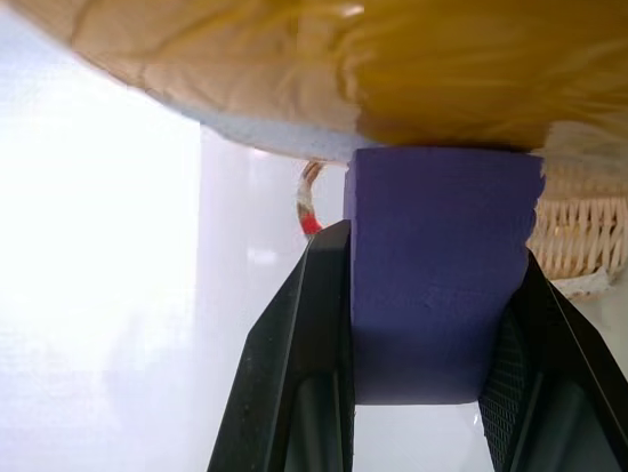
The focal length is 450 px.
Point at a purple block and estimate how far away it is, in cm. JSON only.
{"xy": [441, 217], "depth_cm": 6.5}
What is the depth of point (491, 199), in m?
0.064
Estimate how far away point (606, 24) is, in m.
0.045
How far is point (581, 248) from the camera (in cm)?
29.5
